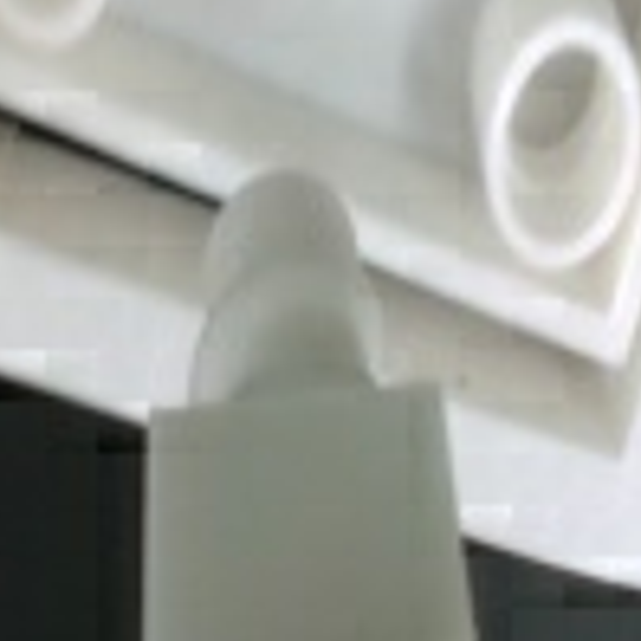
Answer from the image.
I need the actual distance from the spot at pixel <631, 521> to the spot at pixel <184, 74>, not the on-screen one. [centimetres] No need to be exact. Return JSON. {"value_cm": 12}
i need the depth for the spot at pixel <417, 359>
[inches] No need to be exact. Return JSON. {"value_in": 10}
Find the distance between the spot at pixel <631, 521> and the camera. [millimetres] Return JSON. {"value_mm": 252}
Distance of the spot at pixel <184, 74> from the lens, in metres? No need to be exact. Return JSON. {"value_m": 0.24}
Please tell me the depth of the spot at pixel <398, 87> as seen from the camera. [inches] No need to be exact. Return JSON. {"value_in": 10}
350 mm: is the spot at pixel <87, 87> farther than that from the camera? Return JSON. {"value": false}
